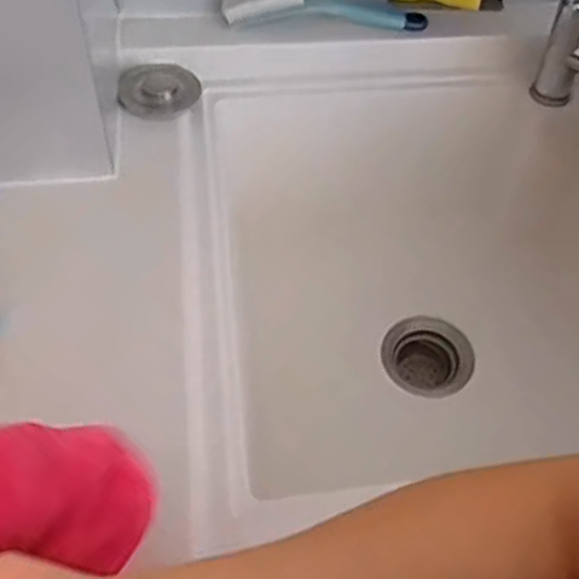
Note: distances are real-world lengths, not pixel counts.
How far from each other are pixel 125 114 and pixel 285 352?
351 millimetres

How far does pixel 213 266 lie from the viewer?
0.703 metres

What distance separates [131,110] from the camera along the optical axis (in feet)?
2.663

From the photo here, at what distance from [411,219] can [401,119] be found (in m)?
0.145

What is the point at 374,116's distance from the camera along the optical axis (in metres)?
0.950

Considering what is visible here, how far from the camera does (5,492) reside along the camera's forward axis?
1.126 ft

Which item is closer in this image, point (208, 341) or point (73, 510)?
point (73, 510)

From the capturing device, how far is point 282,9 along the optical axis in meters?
0.841

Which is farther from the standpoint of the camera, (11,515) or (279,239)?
(279,239)

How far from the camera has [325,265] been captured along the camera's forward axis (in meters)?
1.052

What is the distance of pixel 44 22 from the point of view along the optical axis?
610 millimetres

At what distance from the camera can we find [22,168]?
0.734 metres

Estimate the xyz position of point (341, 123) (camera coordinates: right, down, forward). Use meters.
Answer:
(0.066, -0.210, 0.961)

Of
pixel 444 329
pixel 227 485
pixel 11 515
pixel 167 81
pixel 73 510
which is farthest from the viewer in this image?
pixel 444 329

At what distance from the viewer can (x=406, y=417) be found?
942mm

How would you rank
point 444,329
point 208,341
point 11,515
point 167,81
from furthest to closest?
point 444,329 → point 167,81 → point 208,341 → point 11,515

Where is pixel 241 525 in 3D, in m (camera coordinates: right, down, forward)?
(-0.033, 0.166, 0.577)

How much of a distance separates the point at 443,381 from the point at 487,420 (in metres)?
0.069

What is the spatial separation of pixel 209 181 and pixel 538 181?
16.67 inches

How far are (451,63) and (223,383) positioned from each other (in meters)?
0.488

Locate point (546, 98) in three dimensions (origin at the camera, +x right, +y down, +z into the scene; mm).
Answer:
(299, -221, 858)

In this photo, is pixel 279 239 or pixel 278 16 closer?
pixel 278 16

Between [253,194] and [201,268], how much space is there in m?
0.320
